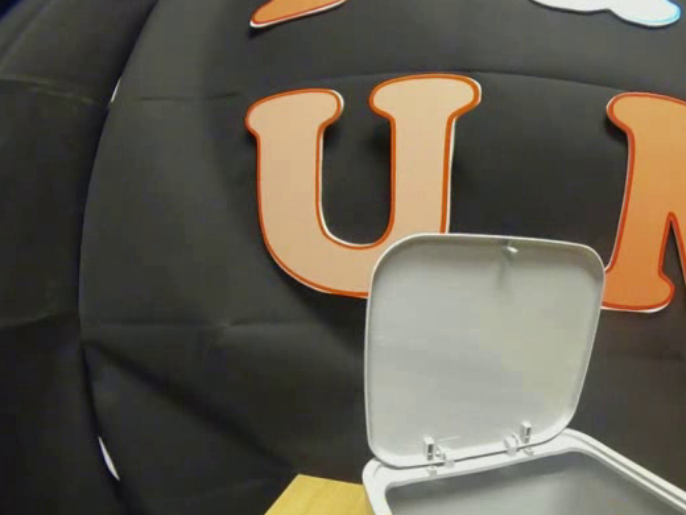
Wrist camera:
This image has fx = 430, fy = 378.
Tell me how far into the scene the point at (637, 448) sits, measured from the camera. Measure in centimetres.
48
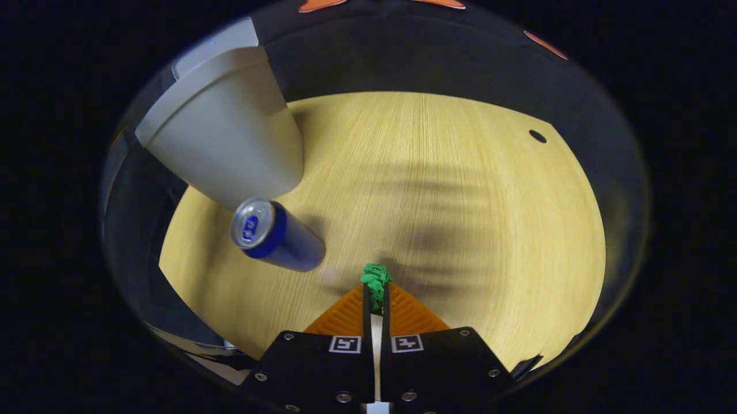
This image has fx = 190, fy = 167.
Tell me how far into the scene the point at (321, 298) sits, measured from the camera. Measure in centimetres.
23
